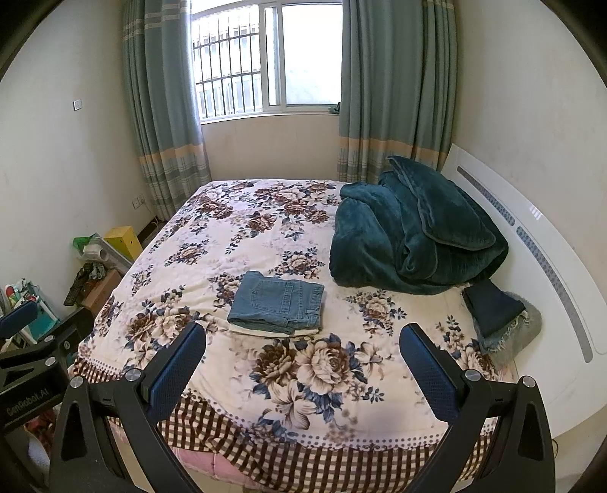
- the spot at pixel (311,191) distance to camera: 5.0 ft.
- measured depth of the spot at pixel (231,233): 4.0 ft.
- camera depth of the spot at pixel (424,139): 4.6 ft.
- the spot at pixel (393,125) distance from lens: 4.7 ft.
- the spot at pixel (433,117) depth (from camera): 4.2 ft.
- depth to the spot at pixel (216,358): 2.3 ft.
- sensor-to-spot at pixel (246,211) distance: 4.5 ft.
